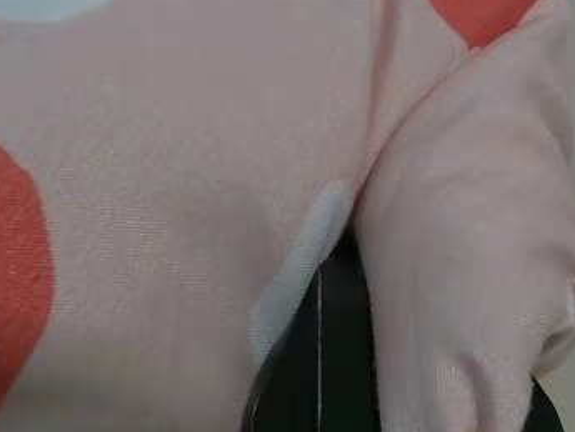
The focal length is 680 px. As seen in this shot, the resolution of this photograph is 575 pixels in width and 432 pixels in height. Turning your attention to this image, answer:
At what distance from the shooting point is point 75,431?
6.6 cm

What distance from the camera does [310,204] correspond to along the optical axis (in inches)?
3.42

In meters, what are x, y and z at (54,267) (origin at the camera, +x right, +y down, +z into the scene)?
(-0.023, 0.005, 0.067)

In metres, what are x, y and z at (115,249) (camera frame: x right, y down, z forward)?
(-0.018, 0.003, 0.070)

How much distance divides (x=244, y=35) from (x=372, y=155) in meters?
0.025

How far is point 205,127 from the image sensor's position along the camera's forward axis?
82 millimetres

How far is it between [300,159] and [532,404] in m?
0.041

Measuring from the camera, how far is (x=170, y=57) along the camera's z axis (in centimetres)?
8.6

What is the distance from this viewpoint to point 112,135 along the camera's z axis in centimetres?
7.5

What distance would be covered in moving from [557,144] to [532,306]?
1.85 inches

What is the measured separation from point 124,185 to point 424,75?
0.058 metres

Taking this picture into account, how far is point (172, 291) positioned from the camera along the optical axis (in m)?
0.073

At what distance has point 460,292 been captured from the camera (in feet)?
0.237

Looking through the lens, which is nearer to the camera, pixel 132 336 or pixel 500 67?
pixel 132 336

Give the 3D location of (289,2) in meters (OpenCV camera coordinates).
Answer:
(0.000, -0.033, 0.102)

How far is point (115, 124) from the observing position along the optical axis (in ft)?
0.251

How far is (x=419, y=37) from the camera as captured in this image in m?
0.114

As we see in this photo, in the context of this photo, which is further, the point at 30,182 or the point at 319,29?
the point at 319,29

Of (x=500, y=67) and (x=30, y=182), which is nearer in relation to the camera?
(x=30, y=182)

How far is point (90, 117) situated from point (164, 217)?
0.014 m

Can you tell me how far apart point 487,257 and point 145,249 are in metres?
0.038
